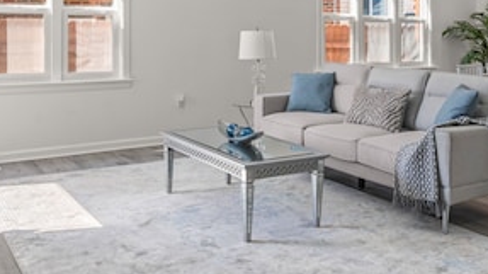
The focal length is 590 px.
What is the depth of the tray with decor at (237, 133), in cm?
391.0
